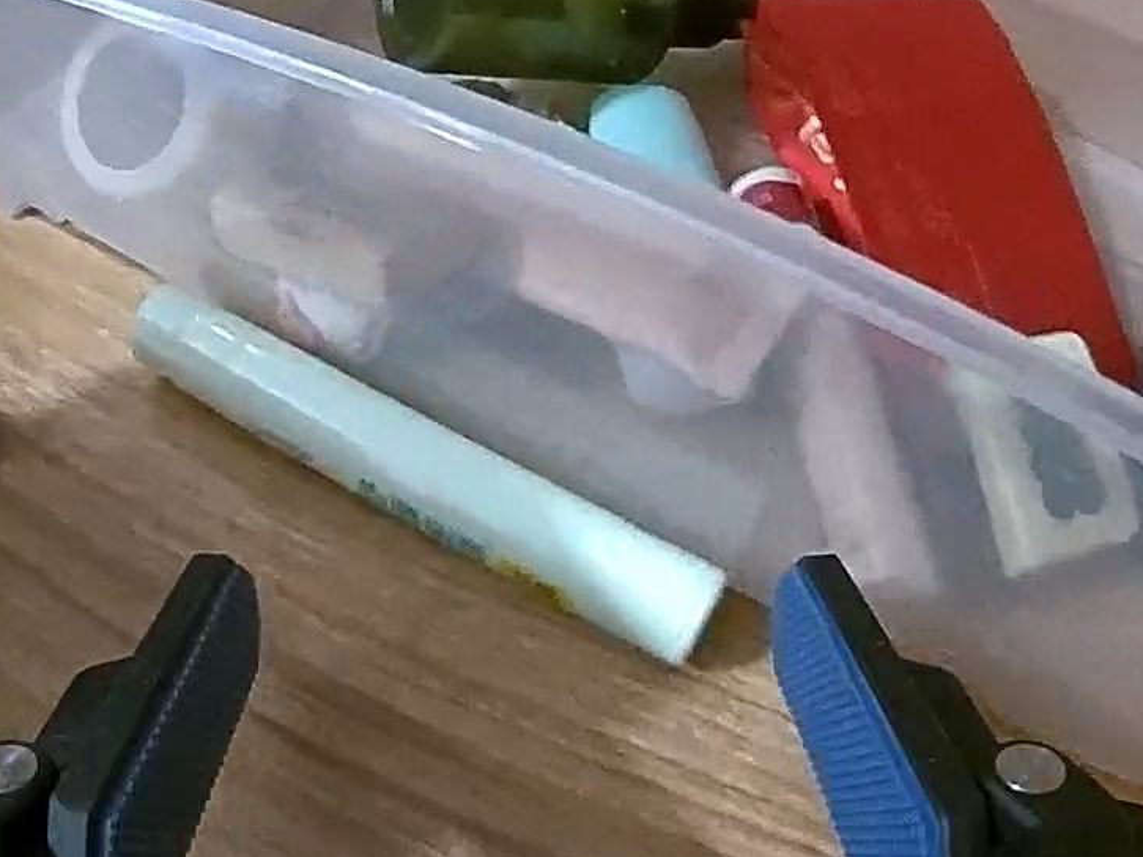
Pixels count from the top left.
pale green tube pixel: 425,471
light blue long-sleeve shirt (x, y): Not in the image
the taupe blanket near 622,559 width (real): Not found
